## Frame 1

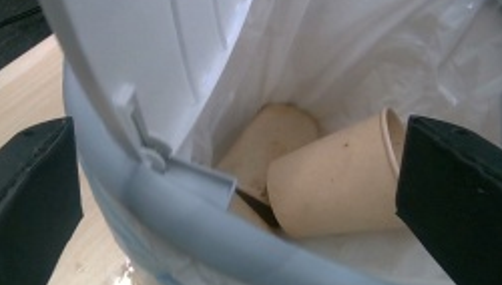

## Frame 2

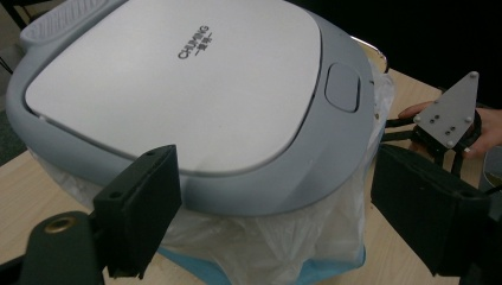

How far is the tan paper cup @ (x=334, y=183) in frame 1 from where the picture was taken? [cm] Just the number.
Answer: 26.6
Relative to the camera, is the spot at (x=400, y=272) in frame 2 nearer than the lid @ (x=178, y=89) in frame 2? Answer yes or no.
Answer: No.
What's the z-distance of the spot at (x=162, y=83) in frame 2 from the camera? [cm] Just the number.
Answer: 14.7
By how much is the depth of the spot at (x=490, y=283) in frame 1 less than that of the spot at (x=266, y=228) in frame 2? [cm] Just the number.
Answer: 4.1
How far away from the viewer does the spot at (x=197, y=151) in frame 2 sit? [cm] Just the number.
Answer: 12.5
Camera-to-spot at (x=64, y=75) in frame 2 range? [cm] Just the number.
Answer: 14.2
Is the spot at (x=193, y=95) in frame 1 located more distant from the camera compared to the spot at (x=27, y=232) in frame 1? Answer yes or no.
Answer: Yes.
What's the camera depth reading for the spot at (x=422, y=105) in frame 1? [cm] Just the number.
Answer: 28.9
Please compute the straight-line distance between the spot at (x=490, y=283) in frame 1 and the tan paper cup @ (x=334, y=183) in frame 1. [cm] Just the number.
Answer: 18.5
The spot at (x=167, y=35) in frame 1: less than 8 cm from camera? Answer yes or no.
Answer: No.
